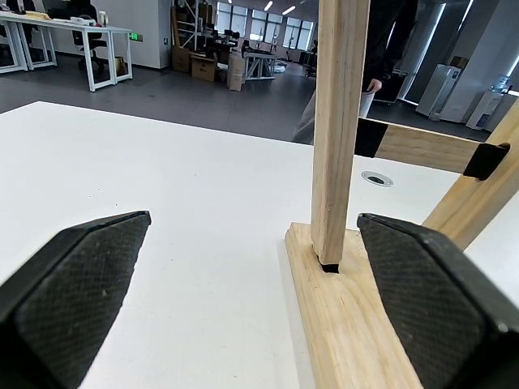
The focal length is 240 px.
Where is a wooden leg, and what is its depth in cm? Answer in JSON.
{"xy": [343, 18], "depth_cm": 13.6}
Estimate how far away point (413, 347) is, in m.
0.065
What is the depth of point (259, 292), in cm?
21.8
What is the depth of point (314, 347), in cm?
17.6
